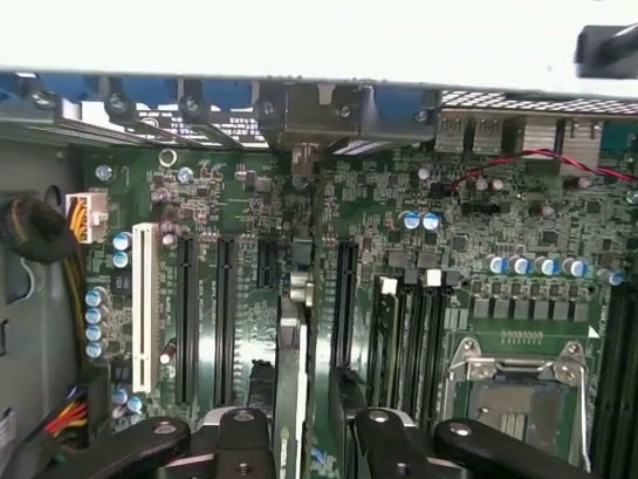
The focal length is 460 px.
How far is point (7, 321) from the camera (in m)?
0.19
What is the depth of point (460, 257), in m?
0.24
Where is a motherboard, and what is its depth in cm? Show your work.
Location: (462, 275)
Edges: (87, 332), (608, 311)
Size in the image = √((608 - 87)² + (332 - 311)²) = 521 px
Real size ≈ 27.2 cm
Depth = focal length × real size / size in the image = 460 × 27.2 / 521 = 24.0 cm
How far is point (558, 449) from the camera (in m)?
0.25
